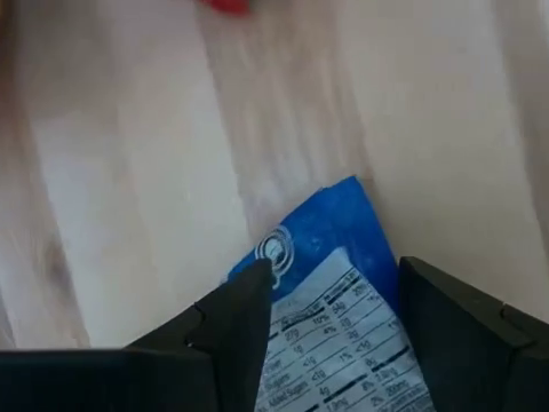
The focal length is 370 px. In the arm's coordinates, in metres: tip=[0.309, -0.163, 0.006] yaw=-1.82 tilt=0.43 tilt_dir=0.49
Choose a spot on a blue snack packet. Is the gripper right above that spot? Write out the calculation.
Blue snack packet: pixel (333, 309)
Spot straight below the gripper: (341, 273)
Gap right in the image ≈ -0.002 m
Gap up in the image ≈ -0.012 m
Image right, in the arm's axes = (cos(yaw), sin(yaw)) = (cos(-1.82), sin(-1.82)) = (-0.247, -0.969)
Image up, in the arm's axes = (-sin(yaw), cos(yaw)) = (0.969, -0.247)
Move = gap right * image right + gap up * image up = -0.002 * (-0.247, -0.969) + (-0.012) * (0.969, -0.247) = (-0.011, 0.005) m
New position = tip + move = (0.309, -0.163) + (-0.011, 0.005) = (0.298, -0.158) m
Distance to move = sqrt((-0.011)^2 + 0.005^2) = 0.012 m
Lined up (within 0.02 m)? 0.012 < 0.02, so yes
